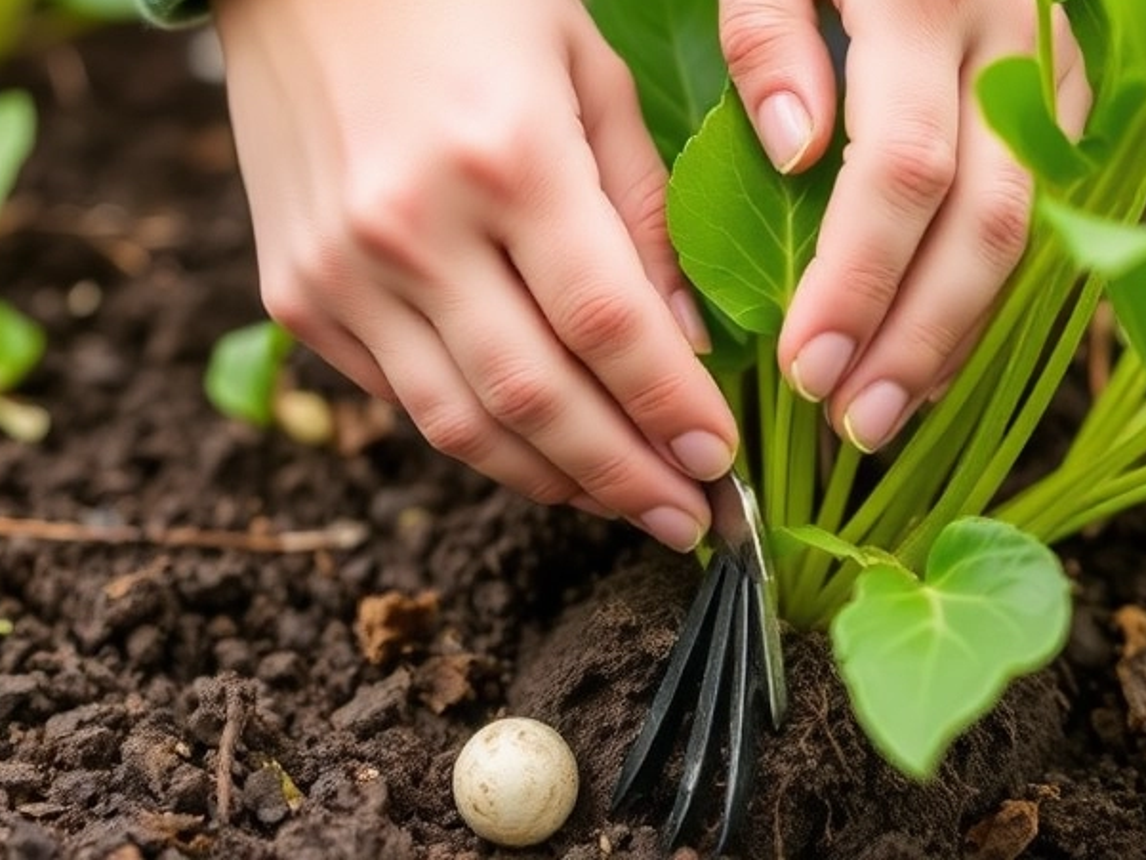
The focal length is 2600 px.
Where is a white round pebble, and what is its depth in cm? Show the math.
Location: (515, 782)
Opposite edges: (500, 843), (531, 719)
Span in the image = √((531 − 500)² + (843 − 719)²) = 128 px
Real span ≈ 2.8 cm
Distance from the camera = focal length × real span ÷ span in the image = 2600 × 2.8 ÷ 128 = 56.9 cm
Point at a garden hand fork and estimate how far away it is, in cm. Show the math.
Location: (719, 672)
Opposite edges: (668, 851), (754, 491)
Span in the image = √((754 − 668)² + (851 − 491)²) = 370 px
Real span ≈ 8.2 cm
Distance from the camera = focal length × real span ÷ span in the image = 2600 × 8.2 ÷ 370 = 57.6 cm
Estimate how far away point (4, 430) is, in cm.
74.8
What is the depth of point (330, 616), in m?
0.665
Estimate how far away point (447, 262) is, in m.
0.565
